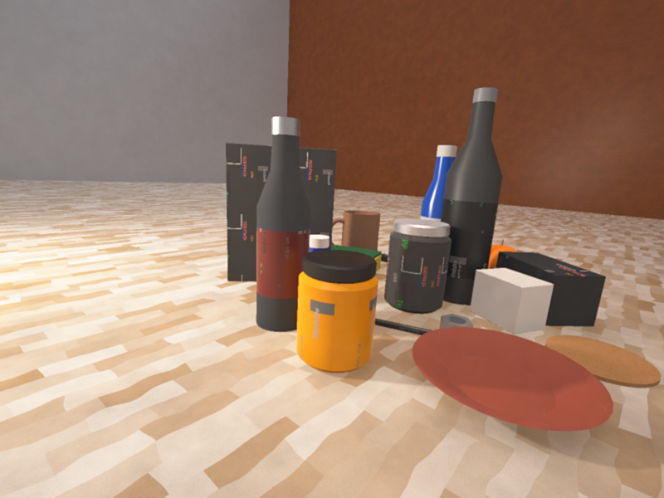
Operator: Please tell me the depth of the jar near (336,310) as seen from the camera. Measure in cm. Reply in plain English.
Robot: Depth: 28.9 centimeters.
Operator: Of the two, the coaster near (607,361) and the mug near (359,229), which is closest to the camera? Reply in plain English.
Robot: It's the coaster.
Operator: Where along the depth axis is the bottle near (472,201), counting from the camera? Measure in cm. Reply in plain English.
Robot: That's 46.4 centimeters.
